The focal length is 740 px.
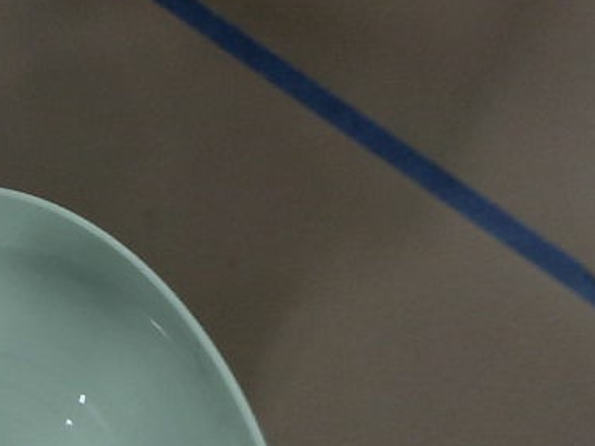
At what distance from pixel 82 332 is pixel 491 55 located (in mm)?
175

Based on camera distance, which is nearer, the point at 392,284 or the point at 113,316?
the point at 113,316

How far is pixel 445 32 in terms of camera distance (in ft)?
0.91

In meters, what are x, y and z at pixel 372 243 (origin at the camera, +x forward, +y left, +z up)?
(0.269, -0.027, -0.007)

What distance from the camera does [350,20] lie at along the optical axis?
0.28 metres

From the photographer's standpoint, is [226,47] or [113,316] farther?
[226,47]

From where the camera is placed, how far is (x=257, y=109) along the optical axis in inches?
10.86

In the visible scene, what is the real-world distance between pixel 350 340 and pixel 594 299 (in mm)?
84

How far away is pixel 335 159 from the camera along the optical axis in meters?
0.27

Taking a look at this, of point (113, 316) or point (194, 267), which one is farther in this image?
point (194, 267)

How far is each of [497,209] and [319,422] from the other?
97 millimetres

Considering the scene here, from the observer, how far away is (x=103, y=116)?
0.28 metres

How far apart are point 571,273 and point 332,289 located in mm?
82

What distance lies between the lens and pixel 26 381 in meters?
0.19

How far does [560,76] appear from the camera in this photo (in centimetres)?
27.3

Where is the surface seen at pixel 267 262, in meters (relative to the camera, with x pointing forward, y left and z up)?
(0.269, 0.011, -0.014)

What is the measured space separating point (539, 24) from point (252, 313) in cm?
14.7

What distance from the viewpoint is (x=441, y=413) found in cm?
26.2

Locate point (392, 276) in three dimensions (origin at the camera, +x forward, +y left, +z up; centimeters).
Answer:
(26.8, -3.3, -1.9)

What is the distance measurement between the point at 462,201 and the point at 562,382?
69 mm

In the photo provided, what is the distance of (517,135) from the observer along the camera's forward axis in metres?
0.27
